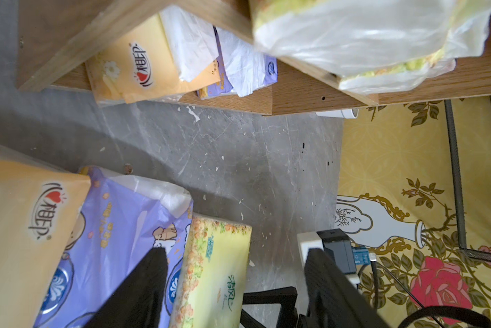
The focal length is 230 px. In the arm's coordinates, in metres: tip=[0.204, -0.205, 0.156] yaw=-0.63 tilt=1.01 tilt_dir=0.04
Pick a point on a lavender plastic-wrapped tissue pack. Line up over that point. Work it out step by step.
Lavender plastic-wrapped tissue pack: at (134, 217)
Going straight down, the gripper lands at: (119, 219)
Offset right in the image ~ 0.013 m
Offset up in the image ~ -0.003 m
Image right, in the arm's axes = (cos(yaw), sin(yaw)) = (cos(-0.63), sin(-0.63)) = (0.808, -0.589)
Image up, in the arm's axes = (-sin(yaw), cos(yaw)) = (0.589, 0.808)
Move = offset right * image right + offset up * image up = 0.013 * (0.808, -0.589) + (-0.003) * (0.589, 0.808) = (0.009, -0.010) m
Goal = tip + move = (0.204, -0.205) + (0.009, -0.010) = (0.213, -0.215) m
Length of the move = sqrt(0.009**2 + (-0.010)**2) = 0.013 m
Lined up before moving (within 0.02 m)? 0.013 < 0.02, so yes
